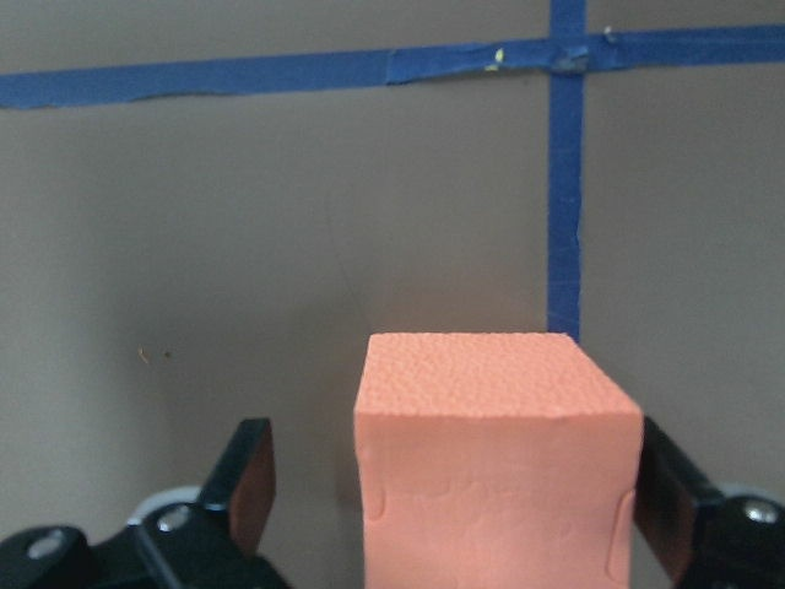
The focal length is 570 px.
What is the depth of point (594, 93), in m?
0.161
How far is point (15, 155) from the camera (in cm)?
16.6
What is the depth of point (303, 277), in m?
0.172
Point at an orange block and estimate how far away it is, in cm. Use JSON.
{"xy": [497, 442], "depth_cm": 11.8}
